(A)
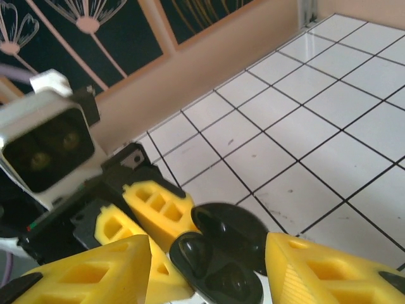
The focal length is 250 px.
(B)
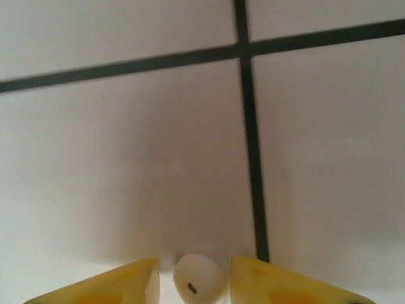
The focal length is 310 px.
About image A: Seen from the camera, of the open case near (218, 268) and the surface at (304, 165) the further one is the surface at (304, 165).
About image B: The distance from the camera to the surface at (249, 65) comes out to 0.09 metres.
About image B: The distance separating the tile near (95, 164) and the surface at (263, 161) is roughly 0.05 metres.
